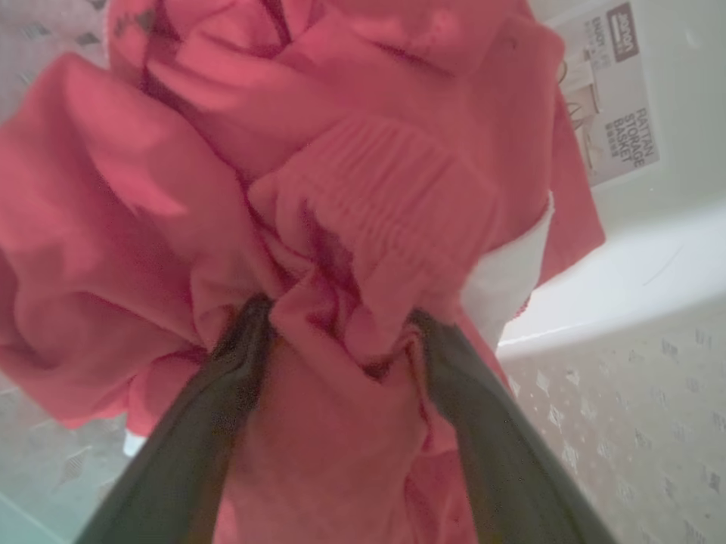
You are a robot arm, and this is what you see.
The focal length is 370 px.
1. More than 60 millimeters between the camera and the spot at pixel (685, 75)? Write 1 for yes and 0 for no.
1
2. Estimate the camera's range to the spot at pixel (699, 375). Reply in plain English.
151 millimeters.
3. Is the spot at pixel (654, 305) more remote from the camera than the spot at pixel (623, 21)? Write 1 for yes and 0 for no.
1
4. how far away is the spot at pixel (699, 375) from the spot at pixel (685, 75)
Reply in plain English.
I'd say 116 millimeters.
